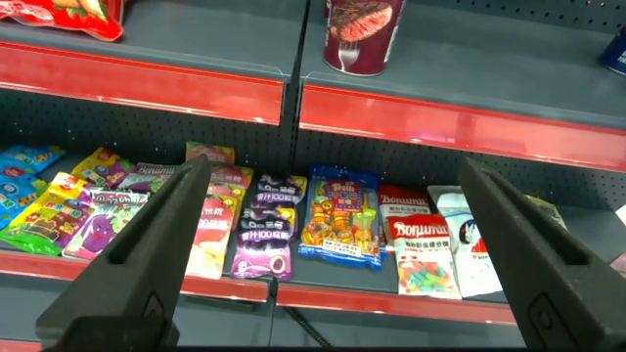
depth of pixel column 209, row 87 = 11 in.
pixel column 271, row 320 vs pixel column 528, row 303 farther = Pixel column 271, row 320.
pixel column 328, row 167 or pixel column 539, row 30 farther away = Pixel column 328, row 167.
depth to pixel column 481, row 79 = 13 in.
camera-to-pixel column 452, row 287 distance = 24 in.
pixel column 481, row 79 to pixel column 452, row 287 straight line = 17 in.
